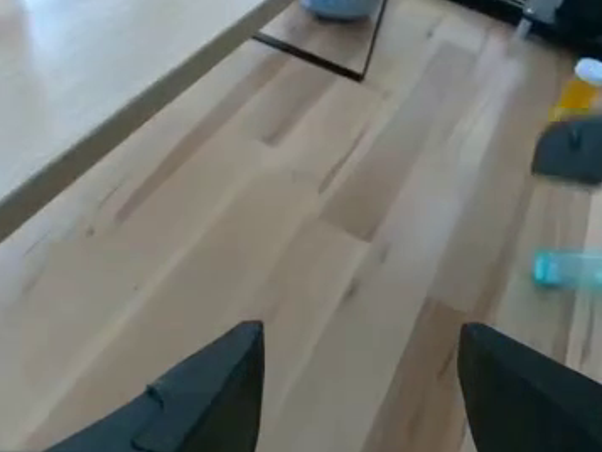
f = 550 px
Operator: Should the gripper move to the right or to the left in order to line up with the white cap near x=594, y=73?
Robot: right
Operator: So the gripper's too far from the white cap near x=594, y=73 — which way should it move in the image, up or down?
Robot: up
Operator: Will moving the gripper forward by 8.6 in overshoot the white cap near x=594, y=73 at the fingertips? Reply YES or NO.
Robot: NO
